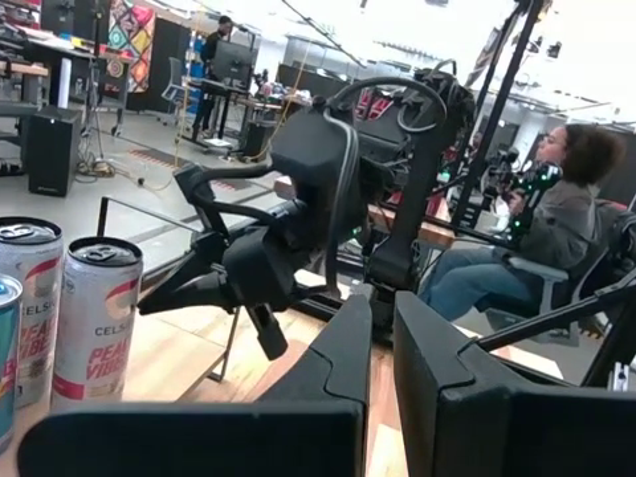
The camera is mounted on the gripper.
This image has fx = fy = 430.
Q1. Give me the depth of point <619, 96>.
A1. ~4.37 m

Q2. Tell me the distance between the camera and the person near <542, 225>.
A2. ~1.81 m

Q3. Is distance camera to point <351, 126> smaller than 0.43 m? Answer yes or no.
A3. Yes

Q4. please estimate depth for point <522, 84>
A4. ~4.70 m

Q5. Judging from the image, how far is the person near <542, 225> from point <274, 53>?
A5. ~4.45 m

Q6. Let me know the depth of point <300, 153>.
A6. ~0.32 m

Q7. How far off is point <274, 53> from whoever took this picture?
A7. ~5.35 m

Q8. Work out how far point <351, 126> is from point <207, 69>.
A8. ~5.59 m

